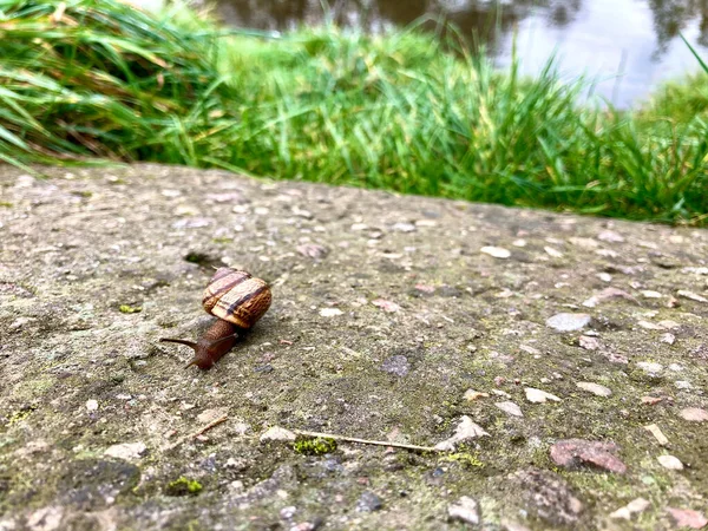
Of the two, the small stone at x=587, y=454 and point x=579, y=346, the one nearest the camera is the small stone at x=587, y=454.
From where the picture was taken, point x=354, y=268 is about 31.9 cm away.
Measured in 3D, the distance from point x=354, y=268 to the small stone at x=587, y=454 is 11.9 cm.
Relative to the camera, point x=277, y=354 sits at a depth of 25.9 cm.
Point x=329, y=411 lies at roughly 23.6 cm from the camera.
